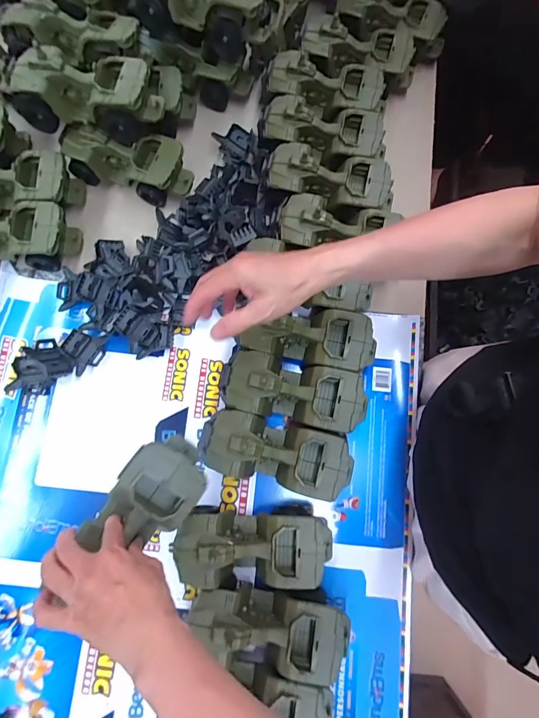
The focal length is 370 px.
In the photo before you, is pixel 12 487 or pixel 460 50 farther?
pixel 460 50

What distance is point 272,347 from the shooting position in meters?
0.48

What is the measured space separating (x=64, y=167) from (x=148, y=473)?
45.5 centimetres

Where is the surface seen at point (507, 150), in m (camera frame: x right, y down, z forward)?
(0.768, -0.671, 1.200)

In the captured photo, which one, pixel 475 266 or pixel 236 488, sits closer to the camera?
pixel 475 266

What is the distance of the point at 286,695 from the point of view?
405 mm

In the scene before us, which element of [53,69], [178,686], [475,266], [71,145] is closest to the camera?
[178,686]

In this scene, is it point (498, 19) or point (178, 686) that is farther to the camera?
point (498, 19)

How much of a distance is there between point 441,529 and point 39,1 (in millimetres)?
787

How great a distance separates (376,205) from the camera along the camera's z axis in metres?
0.52

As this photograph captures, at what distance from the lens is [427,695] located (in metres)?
0.97

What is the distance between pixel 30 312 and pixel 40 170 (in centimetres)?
20.2

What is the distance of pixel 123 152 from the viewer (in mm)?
541

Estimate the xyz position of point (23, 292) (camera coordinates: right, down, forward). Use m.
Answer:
(-0.365, -0.099, 0.553)

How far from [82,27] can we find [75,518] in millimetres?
660

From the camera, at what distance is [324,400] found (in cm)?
49.3

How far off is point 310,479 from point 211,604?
179 mm

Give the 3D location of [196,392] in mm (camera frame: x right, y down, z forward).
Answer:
(-104, 48, 532)

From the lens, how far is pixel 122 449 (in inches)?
20.51

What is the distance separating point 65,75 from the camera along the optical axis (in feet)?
1.55

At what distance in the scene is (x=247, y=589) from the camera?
46.6 cm

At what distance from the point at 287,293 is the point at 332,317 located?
0.576 feet

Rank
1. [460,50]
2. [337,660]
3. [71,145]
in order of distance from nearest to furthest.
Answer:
[337,660] < [71,145] < [460,50]
